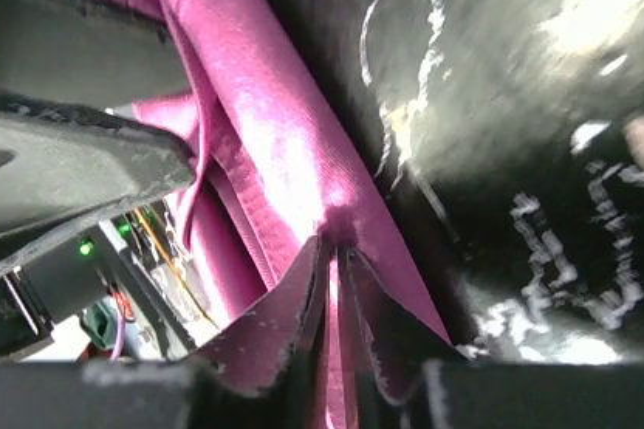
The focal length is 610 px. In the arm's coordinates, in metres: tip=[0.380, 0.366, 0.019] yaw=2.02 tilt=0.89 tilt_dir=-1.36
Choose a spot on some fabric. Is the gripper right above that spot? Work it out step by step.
Fabric: pixel (284, 177)
Spot straight below the gripper: (358, 236)
Error right in the picture ≈ -0.008 m
Error up in the picture ≈ 0.022 m
Picture right, in the arm's axes = (cos(yaw), sin(yaw)) = (cos(2.02), sin(2.02)) = (-0.434, 0.901)
Picture up, in the arm's axes = (-sin(yaw), cos(yaw)) = (-0.901, -0.434)
Move = error right × picture right + error up × picture up = -0.008 × (-0.434, 0.901) + 0.022 × (-0.901, -0.434) = (-0.016, -0.017) m
Goal = tip + move = (0.380, 0.366) + (-0.016, -0.017) = (0.364, 0.349) m
Distance to move = √((-0.016)² + (-0.017)²) = 0.023 m
Lined up (within 0.02 m)? 0.023 ≥ 0.02, so no
